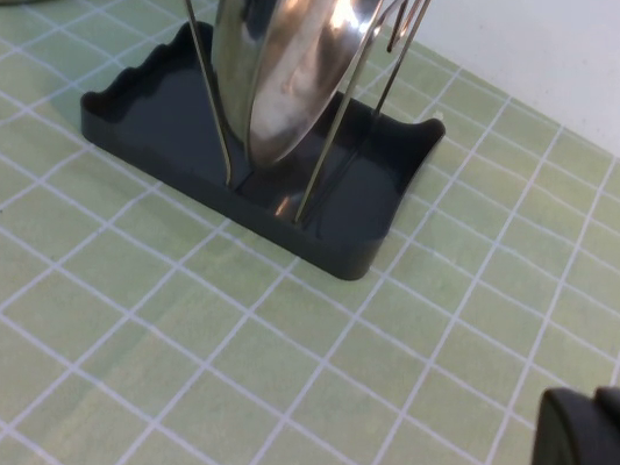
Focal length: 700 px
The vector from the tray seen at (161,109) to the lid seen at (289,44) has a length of 12.6 centimetres.
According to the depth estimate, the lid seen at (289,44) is 37.8 centimetres from the camera.
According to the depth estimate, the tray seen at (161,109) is 46.7 centimetres from the camera.
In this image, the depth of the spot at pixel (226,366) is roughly 35.3 centimetres.
